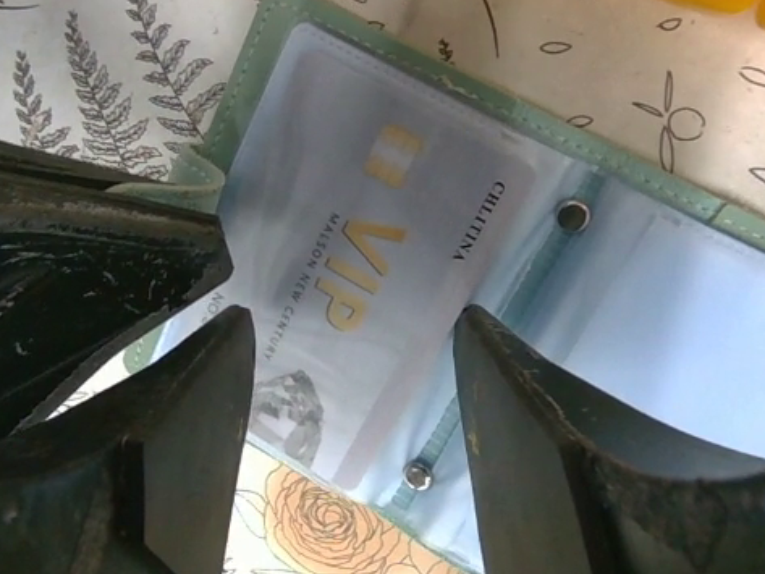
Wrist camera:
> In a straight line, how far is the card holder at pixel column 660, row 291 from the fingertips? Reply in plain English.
Around 6 centimetres to the card holder at pixel column 660, row 291.
